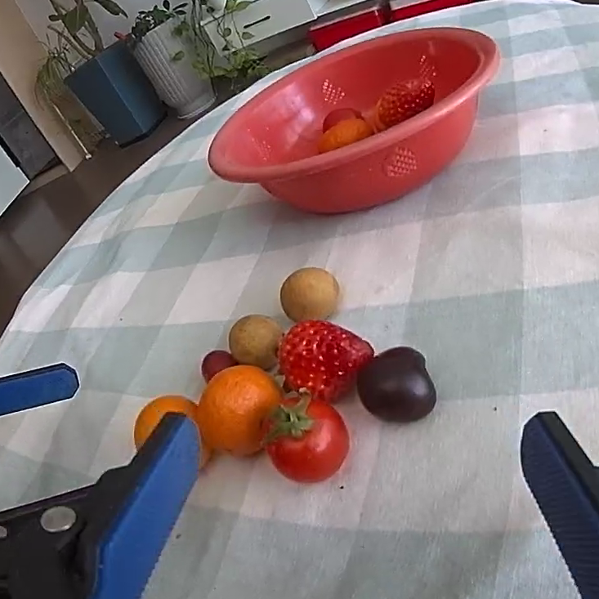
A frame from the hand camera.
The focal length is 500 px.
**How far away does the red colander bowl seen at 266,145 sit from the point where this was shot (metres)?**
Maybe 0.36 m.

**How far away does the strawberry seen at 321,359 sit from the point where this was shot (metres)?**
Maybe 0.19 m.

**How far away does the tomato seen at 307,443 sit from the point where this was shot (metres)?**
Maybe 0.17 m.

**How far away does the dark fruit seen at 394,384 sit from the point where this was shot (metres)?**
Maybe 0.18 m.

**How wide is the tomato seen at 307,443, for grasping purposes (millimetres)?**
It's about 31 mm across.

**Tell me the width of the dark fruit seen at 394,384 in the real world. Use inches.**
My estimate is 1 in.

